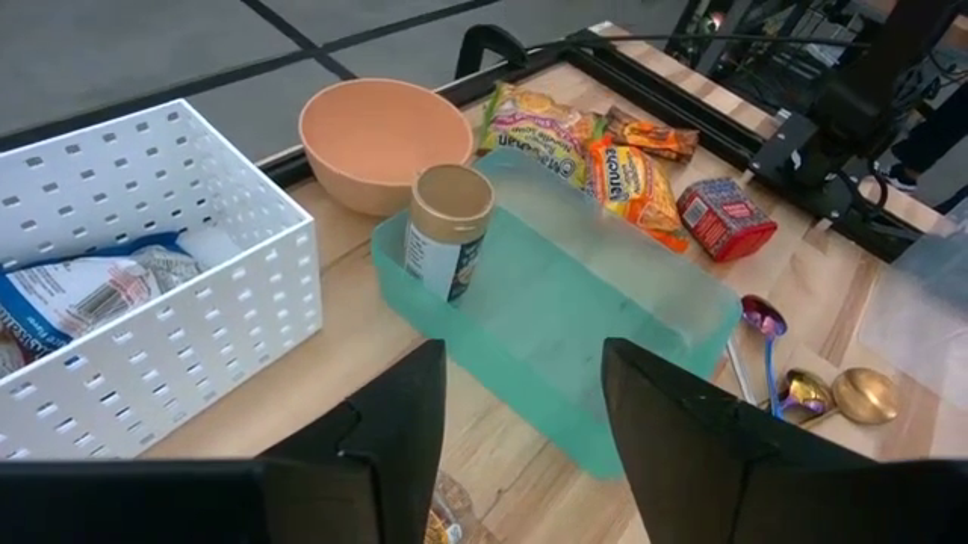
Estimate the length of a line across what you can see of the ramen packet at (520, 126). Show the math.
Actual size ≈ 11.8 cm
Edge pixels: (484, 113), (583, 149)
Size in the image = √((583 - 484)² + (149 - 113)²) = 105 px
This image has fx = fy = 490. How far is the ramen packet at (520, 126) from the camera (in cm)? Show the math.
Depth = focal length · actual size / size in the image = 490 · 11.8 / 105 = 55.1 cm
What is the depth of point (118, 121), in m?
0.301
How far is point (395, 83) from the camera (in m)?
0.472
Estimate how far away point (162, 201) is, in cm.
36.0
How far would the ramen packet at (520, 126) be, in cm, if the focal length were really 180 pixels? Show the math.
Depth = focal length · actual size / size in the image = 180 · 11.8 / 105 = 20.2 cm
